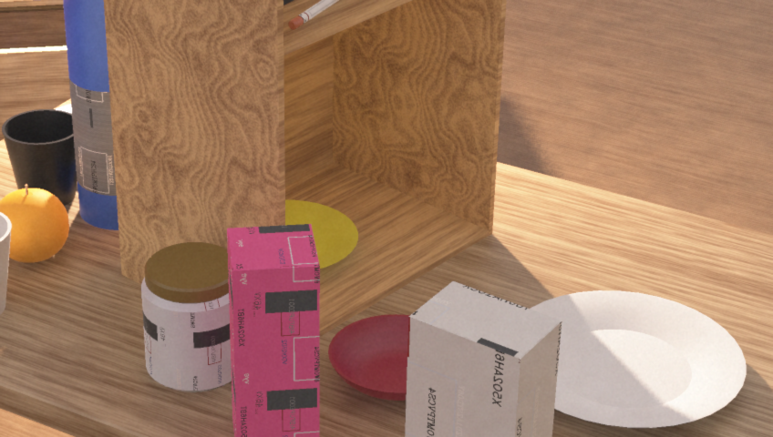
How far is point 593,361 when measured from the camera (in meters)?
1.539

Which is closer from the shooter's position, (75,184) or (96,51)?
(96,51)

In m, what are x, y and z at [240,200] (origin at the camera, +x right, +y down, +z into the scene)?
(-0.128, -0.016, 1.493)

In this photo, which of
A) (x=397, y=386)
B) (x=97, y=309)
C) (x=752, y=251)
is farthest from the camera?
(x=752, y=251)

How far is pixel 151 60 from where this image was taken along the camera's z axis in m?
1.503

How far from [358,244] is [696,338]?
0.353m

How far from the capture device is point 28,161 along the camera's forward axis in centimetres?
172.9

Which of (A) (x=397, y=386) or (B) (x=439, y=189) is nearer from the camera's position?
(A) (x=397, y=386)

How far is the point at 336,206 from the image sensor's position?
5.814 feet

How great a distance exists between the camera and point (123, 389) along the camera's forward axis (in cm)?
149.4

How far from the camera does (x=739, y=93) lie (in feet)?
11.467

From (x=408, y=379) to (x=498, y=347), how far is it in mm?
95

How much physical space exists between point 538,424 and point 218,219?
0.372 meters

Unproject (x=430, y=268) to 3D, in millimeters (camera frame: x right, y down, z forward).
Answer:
(43, 49, 1676)

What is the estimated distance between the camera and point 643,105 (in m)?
3.438

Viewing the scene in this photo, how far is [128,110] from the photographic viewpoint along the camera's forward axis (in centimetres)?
155.4

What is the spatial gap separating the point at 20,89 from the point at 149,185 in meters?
0.857

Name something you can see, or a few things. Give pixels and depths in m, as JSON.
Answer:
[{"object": "cup", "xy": [43, 151], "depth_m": 1.721}, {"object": "jar", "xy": [188, 317], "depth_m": 1.446}]
